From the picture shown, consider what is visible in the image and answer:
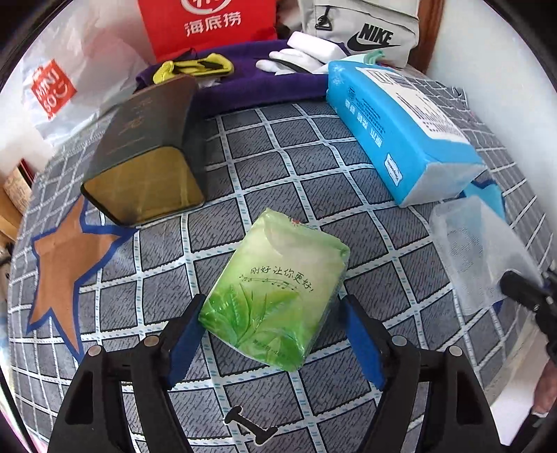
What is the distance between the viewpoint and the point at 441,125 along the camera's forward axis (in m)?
0.111

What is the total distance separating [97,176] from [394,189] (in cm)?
20.4

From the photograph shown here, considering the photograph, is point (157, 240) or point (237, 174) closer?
point (157, 240)

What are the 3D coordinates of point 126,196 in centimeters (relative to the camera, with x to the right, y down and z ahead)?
(-9.9, -3.1, 11.5)

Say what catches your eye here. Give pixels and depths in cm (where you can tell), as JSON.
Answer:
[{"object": "open dark tin box", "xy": [146, 150], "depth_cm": 9.2}, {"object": "large blue tissue pack", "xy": [400, 139], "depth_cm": 11.3}, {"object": "mesh bag", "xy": [477, 251]}, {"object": "grey checked cloth", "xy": [279, 167], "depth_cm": 16.1}, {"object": "green soft tissue pack", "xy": [275, 279], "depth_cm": 10.0}, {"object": "brown star", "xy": [66, 265]}]

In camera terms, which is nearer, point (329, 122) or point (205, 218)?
point (205, 218)

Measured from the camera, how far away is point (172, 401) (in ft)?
0.303

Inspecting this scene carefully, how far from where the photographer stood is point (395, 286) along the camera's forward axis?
0.120 metres

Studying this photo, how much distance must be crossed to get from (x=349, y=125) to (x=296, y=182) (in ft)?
0.306

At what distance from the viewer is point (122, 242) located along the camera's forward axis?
0.449 feet

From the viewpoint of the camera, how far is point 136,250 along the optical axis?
0.135 m

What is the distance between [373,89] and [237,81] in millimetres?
130

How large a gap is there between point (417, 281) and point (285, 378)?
104mm

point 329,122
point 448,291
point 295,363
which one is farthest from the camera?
point 329,122

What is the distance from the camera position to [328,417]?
9.0cm

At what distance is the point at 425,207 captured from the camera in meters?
0.145

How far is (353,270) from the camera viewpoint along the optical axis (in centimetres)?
12.6

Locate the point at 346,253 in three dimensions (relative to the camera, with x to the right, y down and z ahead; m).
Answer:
(0.037, 0.006, 0.107)
